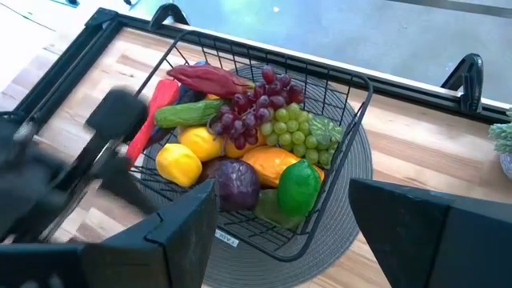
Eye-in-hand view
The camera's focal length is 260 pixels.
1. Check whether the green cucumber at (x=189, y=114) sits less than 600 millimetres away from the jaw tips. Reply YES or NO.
YES
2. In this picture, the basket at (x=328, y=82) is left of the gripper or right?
right
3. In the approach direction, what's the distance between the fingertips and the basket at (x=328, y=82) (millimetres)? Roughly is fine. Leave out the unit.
369
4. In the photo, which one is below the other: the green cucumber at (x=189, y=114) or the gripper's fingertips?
the gripper's fingertips
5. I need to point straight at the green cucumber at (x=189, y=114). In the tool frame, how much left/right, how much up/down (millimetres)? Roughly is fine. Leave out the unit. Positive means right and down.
-110, 31
